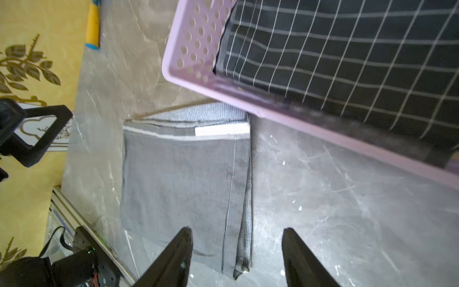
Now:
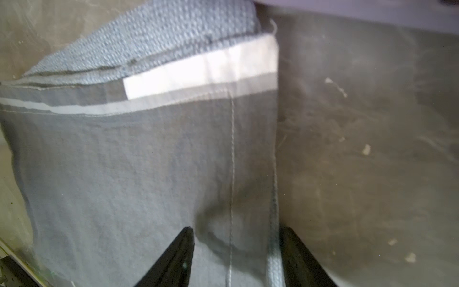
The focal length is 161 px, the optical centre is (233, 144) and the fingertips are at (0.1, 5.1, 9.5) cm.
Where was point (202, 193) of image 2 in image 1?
[220, 176]
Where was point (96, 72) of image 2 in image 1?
[183, 123]
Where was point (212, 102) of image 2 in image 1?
[228, 140]
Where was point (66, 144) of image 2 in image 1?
[156, 152]
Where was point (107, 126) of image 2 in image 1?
[181, 145]
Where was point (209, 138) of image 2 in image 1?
[225, 153]
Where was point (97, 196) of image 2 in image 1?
[166, 179]
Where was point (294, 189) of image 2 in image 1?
[258, 178]
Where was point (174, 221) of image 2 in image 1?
[205, 191]
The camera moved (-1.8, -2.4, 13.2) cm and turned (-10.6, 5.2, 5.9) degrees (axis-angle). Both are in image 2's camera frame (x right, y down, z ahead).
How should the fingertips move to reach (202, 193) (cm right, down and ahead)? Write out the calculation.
Same point in image 1: (220, 176)
Lens distortion: small
Corrected for the turn = (220, 176) rotated by (10.6, -5.2, -5.9) degrees = (207, 148)
Disparity in y = 148 - 193 = -45 px
Pixels from centre = 148 - 144 = 4 px
Depth = (focal length × move down - pixels from centre × move ahead) / disparity = (161 × (-2.4) - 4 × 13.2) / (-45) = (-386.4 - 52.8) / (-45) = -439.2 / (-45) = 9.8 cm
Right of the camera ≈ -1.9 cm
Down from the camera ≈ 2.8 cm
From the fingertips = (right, down, depth) - fingertips = (-1.9, 2.8, 9.8) - (0.1, 5.1, 9.5) = (-2.0, -2.3, 0.3) cm
Between the fingers? no
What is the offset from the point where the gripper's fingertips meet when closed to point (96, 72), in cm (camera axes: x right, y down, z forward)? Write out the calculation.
Same point in image 1: (183, 123)
Lens distortion: small
Corrected for the turn = (183, 123) rotated by (10.6, -5.2, -5.9) degrees = (160, 97)
Disparity in x = 160 - 96 = 64 px
Pixels from centre = 160 - 233 = -73 px
Depth = (focal length × move right - pixels from centre × move ahead) / disparity = (161 × (-1.8) - (-73) × 13.2) / 64 = (-289.8 - (-963.6)) / 64 = 673.8 / 64 = 10.5 cm
Right of the camera ≈ -8.9 cm
Down from the camera ≈ -4.4 cm
From the fingertips = (right, down, depth) - fingertips = (-8.9, -4.4, 10.5) - (0.1, 5.1, 9.5) = (-9.0, -9.5, 1.0) cm
Between the fingers? no
